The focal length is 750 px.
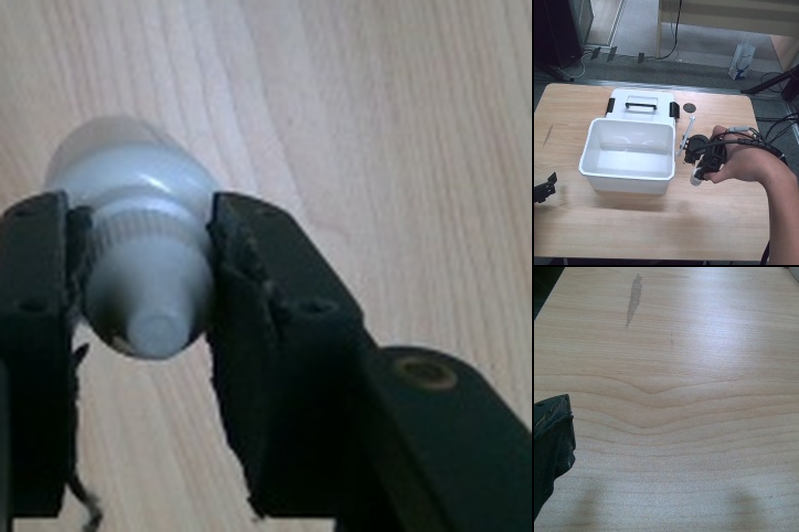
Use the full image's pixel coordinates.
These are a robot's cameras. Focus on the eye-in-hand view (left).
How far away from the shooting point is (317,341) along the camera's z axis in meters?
0.08

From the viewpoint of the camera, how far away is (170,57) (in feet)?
0.82

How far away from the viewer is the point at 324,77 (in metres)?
0.27

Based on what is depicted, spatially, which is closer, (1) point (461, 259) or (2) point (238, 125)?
(2) point (238, 125)

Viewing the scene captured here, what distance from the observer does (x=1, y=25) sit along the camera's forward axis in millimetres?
228

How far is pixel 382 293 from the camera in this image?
0.993 feet

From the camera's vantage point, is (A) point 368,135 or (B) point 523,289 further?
(B) point 523,289

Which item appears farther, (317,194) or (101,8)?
(317,194)

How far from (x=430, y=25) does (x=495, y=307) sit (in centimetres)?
11.3

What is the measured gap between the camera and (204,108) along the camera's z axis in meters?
0.26

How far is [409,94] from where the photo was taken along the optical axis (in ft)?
0.92

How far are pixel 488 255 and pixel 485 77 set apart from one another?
0.07 metres

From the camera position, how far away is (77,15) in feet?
0.77

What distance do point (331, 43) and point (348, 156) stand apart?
0.134 feet

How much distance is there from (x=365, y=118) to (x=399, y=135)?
0.01 m

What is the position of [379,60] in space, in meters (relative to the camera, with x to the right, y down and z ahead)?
(0.038, -0.072, 0.274)

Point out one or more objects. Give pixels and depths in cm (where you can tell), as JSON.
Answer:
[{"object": "counter", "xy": [468, 63], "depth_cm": 28.5}, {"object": "small white bottle", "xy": [135, 245]}]

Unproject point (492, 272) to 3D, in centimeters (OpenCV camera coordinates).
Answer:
(8.3, 0.2, 31.5)
